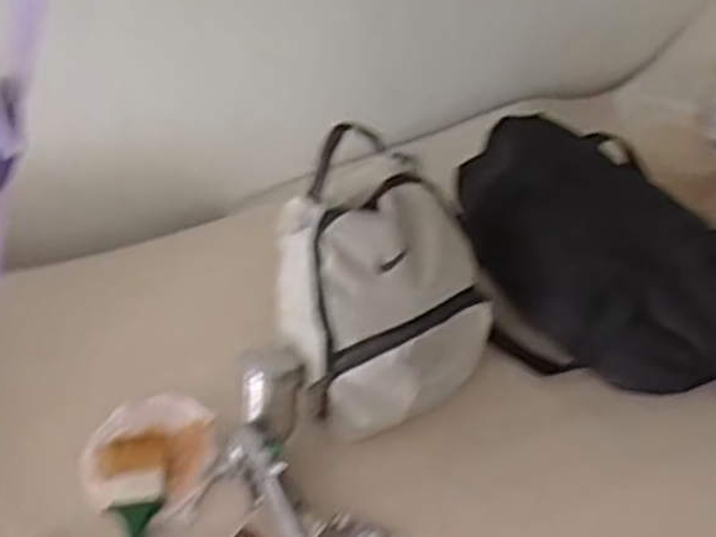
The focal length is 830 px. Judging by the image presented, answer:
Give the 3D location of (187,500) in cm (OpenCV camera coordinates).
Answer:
(-21.5, 29.2, 105.2)

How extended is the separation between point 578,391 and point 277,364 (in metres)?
0.409

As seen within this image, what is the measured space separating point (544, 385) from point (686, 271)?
0.240 metres

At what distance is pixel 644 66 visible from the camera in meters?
1.565

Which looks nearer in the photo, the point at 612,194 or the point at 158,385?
the point at 612,194

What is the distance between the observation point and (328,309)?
92.7 centimetres

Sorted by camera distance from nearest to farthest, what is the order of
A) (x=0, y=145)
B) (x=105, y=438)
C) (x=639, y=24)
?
1. (x=0, y=145)
2. (x=105, y=438)
3. (x=639, y=24)

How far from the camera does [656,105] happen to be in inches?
54.90

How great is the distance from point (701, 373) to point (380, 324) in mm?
456

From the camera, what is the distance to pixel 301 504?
1038mm

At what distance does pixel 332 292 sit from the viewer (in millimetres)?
918

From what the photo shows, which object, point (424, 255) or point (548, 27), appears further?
point (548, 27)

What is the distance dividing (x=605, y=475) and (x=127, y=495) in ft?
1.968

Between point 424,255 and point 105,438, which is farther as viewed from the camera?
point 105,438

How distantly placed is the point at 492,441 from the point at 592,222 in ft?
1.034

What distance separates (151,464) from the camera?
107.7 centimetres

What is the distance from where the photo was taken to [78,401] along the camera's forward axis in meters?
1.196

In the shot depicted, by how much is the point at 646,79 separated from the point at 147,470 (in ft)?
3.716

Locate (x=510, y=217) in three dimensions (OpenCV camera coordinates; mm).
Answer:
(192, -65, 1052)

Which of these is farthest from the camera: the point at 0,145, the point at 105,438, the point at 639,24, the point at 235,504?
the point at 639,24

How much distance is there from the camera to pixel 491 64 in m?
1.628

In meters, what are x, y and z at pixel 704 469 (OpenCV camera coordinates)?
(0.440, 0.255, 1.056)

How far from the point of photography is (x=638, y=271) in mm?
1040
